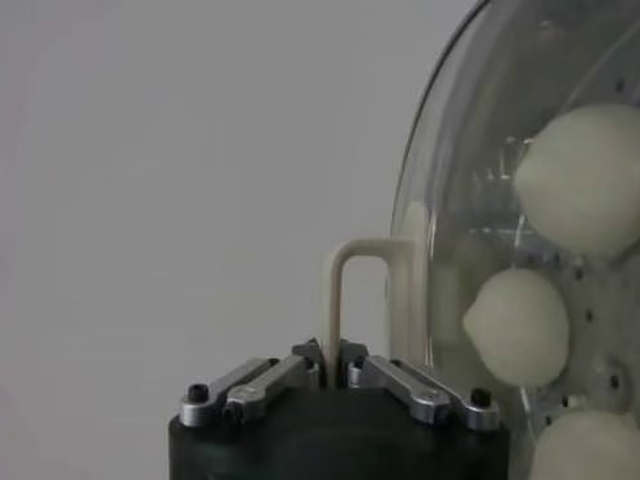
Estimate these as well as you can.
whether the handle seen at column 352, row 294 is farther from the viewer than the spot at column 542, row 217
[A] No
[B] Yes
B
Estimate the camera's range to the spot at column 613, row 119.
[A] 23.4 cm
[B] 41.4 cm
A
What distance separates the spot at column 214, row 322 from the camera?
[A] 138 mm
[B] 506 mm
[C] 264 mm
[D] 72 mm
B
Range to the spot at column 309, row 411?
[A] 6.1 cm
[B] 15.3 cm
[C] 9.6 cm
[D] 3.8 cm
B
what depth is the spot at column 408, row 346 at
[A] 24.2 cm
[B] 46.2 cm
A
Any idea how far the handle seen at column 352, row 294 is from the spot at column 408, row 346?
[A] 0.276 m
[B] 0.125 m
A
